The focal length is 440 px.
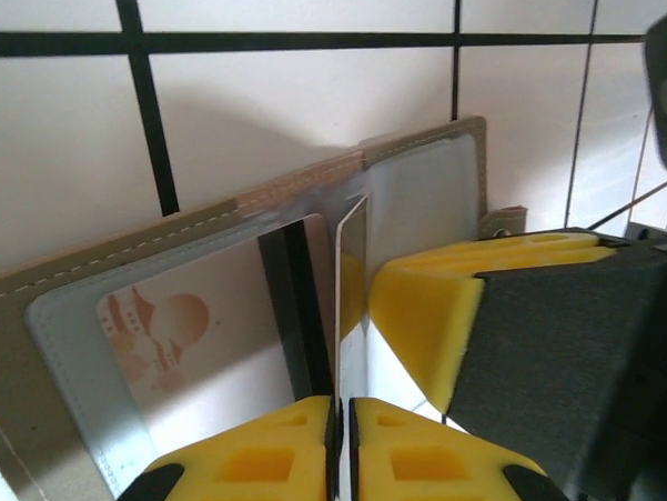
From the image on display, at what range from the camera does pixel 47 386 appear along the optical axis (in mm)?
83

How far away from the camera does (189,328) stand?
0.326ft

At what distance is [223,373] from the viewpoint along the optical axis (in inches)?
4.24

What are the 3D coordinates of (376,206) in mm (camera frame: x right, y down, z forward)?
(13, -13, 131)

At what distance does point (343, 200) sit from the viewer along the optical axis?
12.2 centimetres

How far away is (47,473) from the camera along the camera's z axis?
8.7cm

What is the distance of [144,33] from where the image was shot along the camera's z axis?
0.08m

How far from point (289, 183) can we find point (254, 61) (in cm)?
2.9

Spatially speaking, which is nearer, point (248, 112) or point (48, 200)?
point (48, 200)

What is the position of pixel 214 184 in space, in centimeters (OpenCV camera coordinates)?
(-2.7, -1.5, 10.0)

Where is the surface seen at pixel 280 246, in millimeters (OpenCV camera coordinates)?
(-13, -1, 111)

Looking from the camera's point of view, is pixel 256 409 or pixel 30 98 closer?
pixel 30 98

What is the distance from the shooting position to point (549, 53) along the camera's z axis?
0.18 m

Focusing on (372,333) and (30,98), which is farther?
(372,333)

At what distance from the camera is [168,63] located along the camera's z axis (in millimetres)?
88

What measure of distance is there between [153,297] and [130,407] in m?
0.03

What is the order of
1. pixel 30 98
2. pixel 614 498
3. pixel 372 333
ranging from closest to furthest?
pixel 30 98
pixel 614 498
pixel 372 333

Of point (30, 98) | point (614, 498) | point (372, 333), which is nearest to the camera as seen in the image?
point (30, 98)

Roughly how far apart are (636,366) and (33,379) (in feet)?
0.39

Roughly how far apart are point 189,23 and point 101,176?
35 mm

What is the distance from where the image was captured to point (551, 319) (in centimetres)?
9.3

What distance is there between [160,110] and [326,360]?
7.9cm
